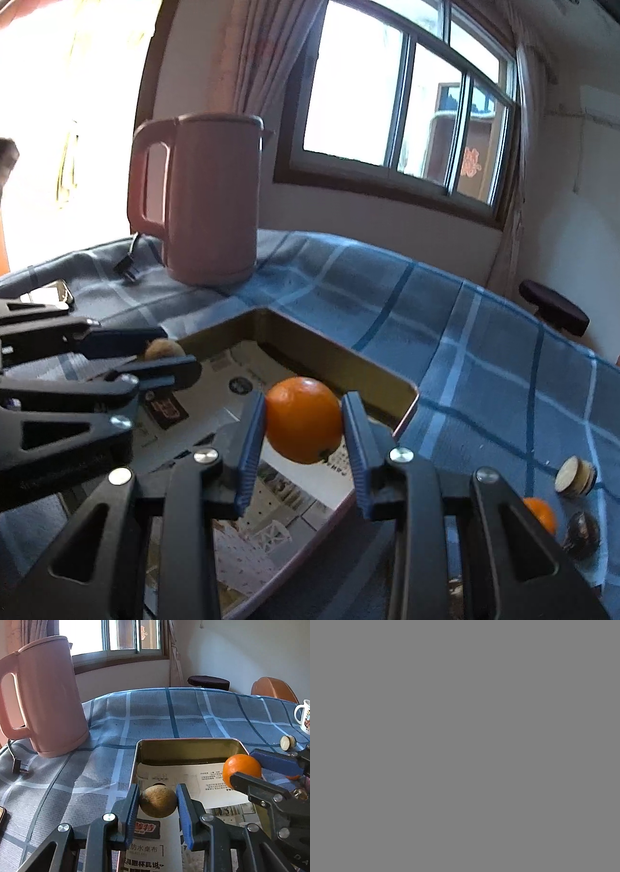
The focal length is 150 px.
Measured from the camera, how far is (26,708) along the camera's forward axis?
0.665 feet

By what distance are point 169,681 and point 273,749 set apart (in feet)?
7.705

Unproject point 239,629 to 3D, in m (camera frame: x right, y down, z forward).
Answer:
(1.304, -1.813, 1.584)

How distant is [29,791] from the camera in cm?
17.6

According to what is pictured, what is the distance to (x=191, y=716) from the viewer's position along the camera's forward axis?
354 mm

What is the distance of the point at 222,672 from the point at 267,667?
0.793 metres

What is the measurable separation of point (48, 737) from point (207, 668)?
2588mm

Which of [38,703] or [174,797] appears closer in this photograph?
[174,797]

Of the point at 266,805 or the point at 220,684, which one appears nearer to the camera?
the point at 266,805

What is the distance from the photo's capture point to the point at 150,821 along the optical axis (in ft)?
0.499

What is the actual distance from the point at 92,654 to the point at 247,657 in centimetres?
218.3

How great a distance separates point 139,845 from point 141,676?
181.5 cm

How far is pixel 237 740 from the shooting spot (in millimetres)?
200

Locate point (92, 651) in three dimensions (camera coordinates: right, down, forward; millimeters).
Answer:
(-547, -833, 1093)

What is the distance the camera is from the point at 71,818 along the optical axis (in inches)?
5.95

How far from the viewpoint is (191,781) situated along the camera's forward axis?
8.00 inches

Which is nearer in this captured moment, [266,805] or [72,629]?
[266,805]

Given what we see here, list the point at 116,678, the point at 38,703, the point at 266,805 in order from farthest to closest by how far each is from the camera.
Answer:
the point at 116,678 → the point at 38,703 → the point at 266,805

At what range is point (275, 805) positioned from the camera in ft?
0.235

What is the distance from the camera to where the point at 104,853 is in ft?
0.169

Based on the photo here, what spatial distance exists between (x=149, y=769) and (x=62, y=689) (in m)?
0.216

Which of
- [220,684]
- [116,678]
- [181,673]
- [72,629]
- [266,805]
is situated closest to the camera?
[266,805]

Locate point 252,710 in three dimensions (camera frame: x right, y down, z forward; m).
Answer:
(0.280, -0.103, 0.375)
